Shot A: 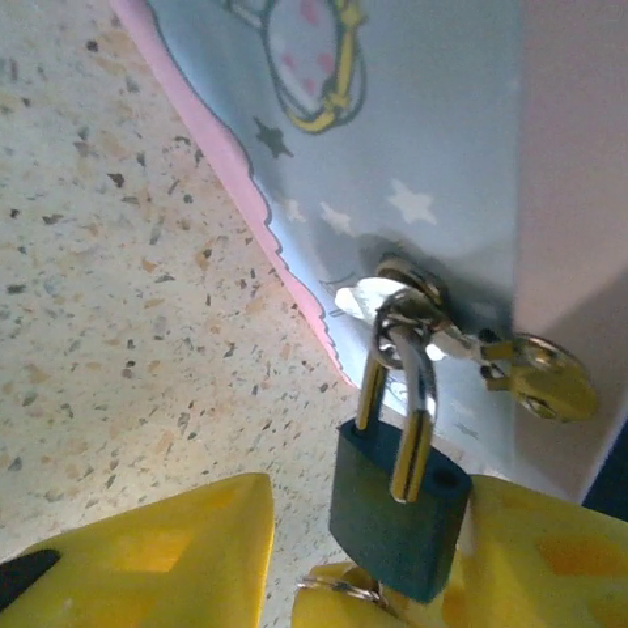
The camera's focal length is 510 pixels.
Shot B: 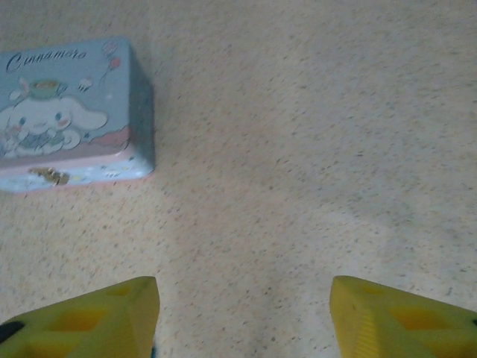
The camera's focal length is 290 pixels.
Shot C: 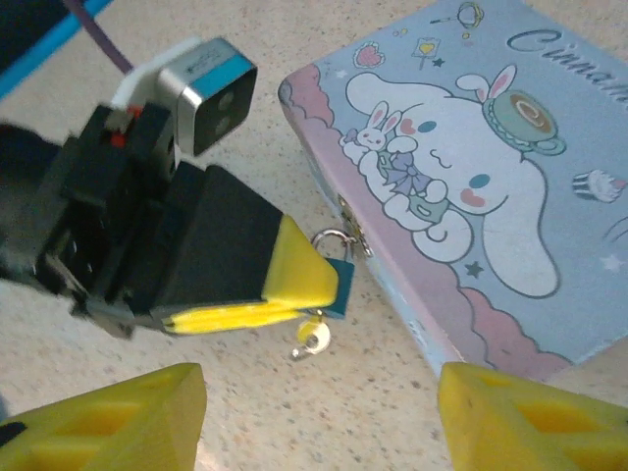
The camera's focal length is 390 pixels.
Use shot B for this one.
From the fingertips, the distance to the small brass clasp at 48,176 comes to 0.260m.
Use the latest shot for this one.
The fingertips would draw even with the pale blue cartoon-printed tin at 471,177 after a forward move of 0.081m.
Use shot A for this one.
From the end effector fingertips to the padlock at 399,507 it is 0.011m.
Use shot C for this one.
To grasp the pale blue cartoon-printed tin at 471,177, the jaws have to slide right.
